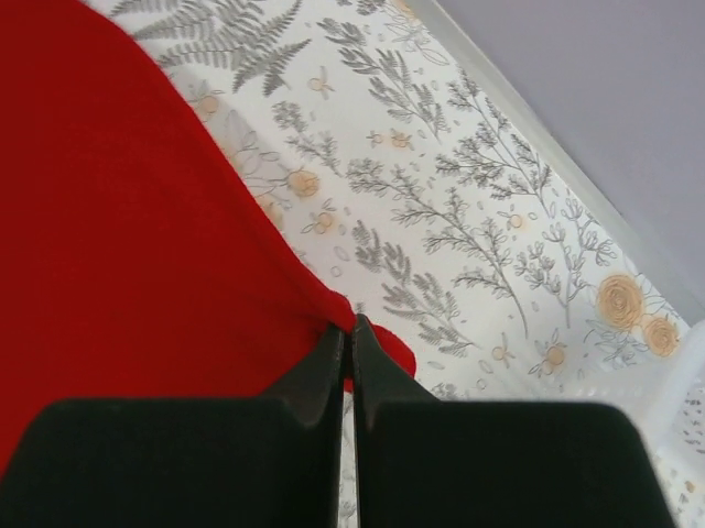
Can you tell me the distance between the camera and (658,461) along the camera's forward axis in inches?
11.48

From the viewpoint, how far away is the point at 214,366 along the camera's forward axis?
229 millimetres

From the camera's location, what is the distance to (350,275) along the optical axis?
0.264 metres

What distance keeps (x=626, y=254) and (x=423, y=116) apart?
177 mm

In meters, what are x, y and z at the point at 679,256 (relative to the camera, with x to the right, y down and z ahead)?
(0.236, -0.009, 0.309)

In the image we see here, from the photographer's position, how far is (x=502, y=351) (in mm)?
280

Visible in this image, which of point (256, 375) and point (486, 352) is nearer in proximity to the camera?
point (256, 375)

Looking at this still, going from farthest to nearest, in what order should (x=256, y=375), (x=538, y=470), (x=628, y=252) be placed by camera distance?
(x=628, y=252), (x=256, y=375), (x=538, y=470)

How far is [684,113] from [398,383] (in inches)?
10.60

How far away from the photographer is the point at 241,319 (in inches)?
9.10

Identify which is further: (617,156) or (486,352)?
(617,156)

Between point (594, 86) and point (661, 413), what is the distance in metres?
0.205

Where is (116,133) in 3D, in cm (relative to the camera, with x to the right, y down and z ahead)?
(-13.0, -7.5, 23.6)

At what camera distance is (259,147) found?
261 mm

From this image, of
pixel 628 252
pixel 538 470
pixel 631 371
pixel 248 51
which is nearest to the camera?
pixel 538 470

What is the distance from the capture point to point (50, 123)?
231mm

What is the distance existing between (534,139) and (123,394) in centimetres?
30.4

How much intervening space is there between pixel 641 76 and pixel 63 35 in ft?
1.088

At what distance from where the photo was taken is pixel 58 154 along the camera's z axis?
0.755 feet

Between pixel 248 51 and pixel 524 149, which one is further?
pixel 524 149

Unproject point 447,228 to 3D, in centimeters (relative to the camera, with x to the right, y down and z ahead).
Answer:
(6.2, -2.6, 28.1)

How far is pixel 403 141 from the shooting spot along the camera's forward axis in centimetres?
28.1

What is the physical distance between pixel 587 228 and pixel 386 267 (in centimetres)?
15.2
